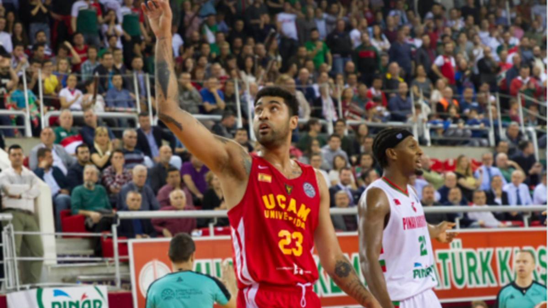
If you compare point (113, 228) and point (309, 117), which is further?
point (309, 117)

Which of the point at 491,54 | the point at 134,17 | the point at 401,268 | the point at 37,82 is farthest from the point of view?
the point at 491,54

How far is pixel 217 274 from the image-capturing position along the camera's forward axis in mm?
11914

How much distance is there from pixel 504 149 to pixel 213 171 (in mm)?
14863

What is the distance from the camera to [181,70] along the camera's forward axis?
1800cm

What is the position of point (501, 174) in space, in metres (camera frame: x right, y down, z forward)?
(4.14, 0.38, 18.00)

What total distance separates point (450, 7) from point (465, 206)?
1315cm

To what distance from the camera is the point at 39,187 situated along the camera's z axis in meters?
12.1

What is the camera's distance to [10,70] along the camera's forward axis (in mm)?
14977

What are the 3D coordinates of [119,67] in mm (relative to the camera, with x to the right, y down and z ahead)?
(-2626, -1478, 16859)

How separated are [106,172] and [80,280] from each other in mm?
1991

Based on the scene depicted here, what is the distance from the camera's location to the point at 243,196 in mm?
5391

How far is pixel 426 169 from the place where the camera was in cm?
1753

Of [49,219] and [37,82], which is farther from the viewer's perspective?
[37,82]

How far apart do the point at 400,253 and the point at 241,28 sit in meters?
13.6

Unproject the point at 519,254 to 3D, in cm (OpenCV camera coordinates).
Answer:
(274, 112, 1101)

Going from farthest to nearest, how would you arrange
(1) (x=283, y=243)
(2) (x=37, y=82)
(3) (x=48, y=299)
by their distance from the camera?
(2) (x=37, y=82), (3) (x=48, y=299), (1) (x=283, y=243)

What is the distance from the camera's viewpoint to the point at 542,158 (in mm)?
21016

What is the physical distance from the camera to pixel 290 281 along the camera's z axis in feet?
17.7

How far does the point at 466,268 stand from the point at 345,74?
8.22 metres

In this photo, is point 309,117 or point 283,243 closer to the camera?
point 283,243

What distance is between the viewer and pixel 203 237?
11.8m

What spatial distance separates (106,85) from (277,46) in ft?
16.6
